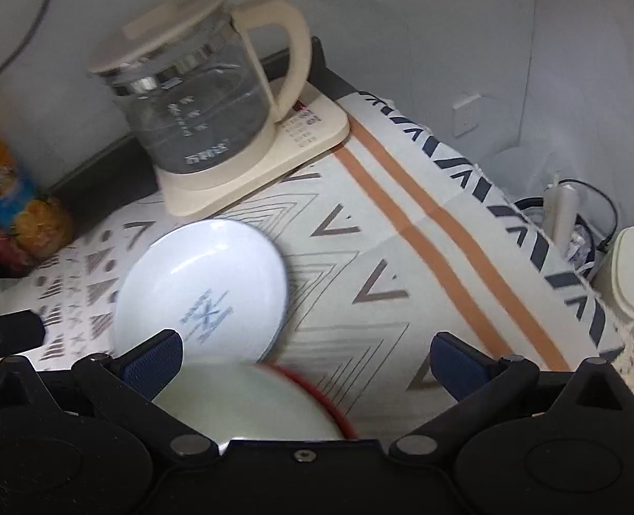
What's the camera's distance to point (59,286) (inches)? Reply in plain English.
Maybe 15.9 inches.
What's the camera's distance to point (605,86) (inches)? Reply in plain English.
Maybe 22.7 inches.
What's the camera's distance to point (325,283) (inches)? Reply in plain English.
Maybe 12.8 inches.
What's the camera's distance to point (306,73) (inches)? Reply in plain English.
Maybe 14.9 inches.
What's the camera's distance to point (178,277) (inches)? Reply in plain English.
Maybe 14.0 inches.
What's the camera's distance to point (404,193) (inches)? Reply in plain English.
Maybe 14.2 inches.
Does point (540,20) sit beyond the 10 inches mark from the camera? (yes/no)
yes
